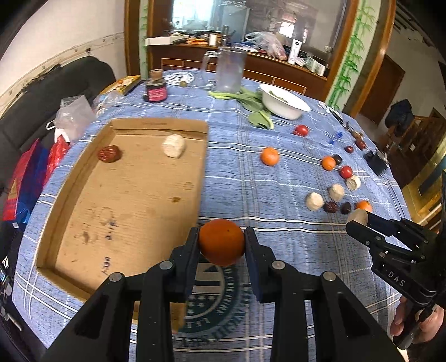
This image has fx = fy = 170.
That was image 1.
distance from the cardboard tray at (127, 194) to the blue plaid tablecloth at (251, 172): 20 cm
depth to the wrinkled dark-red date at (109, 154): 24 cm
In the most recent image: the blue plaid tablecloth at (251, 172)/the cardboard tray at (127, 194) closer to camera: the cardboard tray
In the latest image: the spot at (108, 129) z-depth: 27 cm
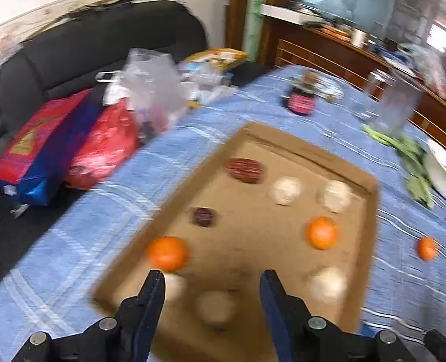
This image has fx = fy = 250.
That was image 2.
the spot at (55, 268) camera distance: 18 cm
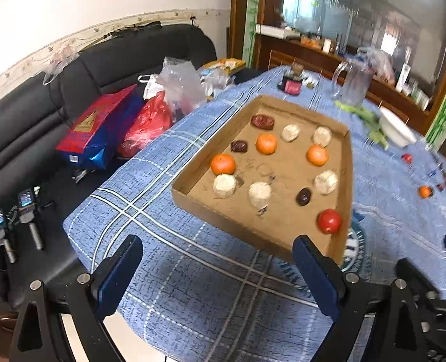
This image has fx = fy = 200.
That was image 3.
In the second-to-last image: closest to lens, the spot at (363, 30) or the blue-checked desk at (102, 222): the blue-checked desk at (102, 222)
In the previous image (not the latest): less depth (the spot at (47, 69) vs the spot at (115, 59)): the spot at (47, 69)
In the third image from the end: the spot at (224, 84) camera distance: 42 cm
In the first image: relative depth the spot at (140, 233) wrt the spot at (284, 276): 12 cm
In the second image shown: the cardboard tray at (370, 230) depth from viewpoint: 25 cm
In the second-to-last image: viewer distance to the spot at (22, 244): 52 cm
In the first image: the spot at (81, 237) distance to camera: 17 cm
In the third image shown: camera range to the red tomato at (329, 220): 20 cm
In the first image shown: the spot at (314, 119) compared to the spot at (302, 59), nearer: the spot at (314, 119)
